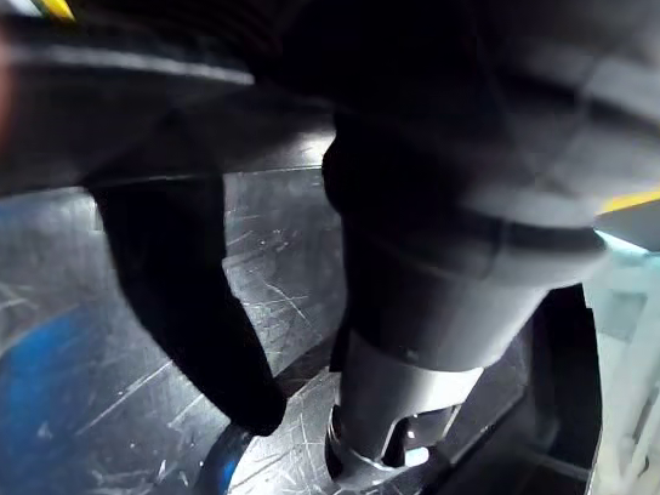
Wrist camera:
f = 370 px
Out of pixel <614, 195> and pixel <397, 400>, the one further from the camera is pixel <397, 400>.
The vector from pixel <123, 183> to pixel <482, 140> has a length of 2.8 inches.
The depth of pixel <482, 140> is 2.7 inches.
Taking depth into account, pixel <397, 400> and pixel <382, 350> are 0.6 inches apart.
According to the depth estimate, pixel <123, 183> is 2.9 inches from the camera.
